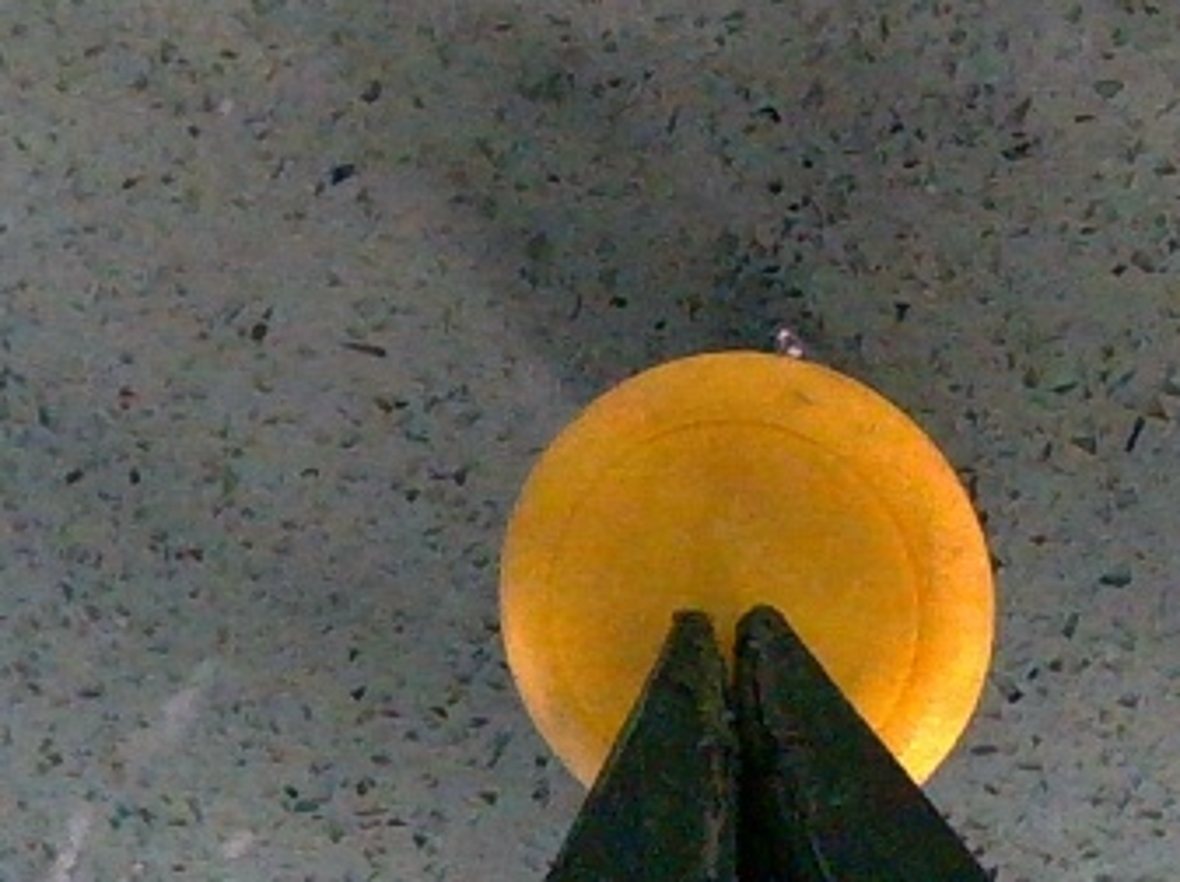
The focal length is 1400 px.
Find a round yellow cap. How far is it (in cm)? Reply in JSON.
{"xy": [744, 495], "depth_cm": 10.4}
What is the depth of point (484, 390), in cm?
18.6
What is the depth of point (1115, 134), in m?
0.170
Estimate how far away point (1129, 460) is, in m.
0.168
